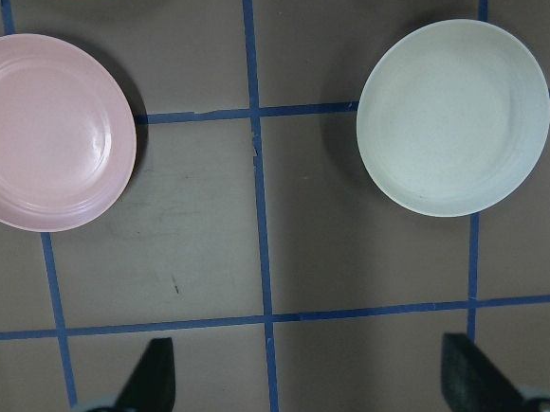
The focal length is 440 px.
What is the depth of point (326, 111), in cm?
47.0
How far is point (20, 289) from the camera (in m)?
0.500
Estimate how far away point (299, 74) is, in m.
0.462
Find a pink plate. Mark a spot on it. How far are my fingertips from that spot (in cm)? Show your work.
Where the fingertips would meet: at (304, 345), depth ≈ 16.0 cm
Pink plate: at (50, 130), depth ≈ 46.3 cm
Forward = object depth - fingertip depth = 46.3 - 16.0 = 30.3 cm
Right of the fingertips ≈ -24.4 cm
Down from the fingertips ≈ -11.9 cm
Distance = √(forward² + right² + down²) = √(30.3² + (-24.4)² + (-11.9)²) = 40.7 cm
